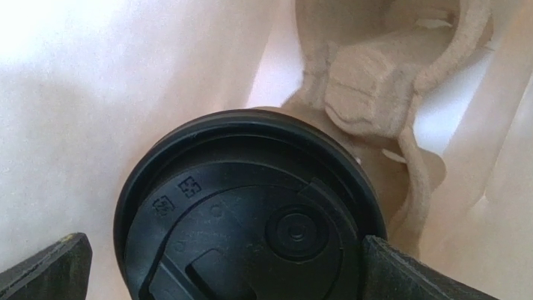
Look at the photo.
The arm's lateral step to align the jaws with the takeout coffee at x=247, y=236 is 0.7cm to the right.
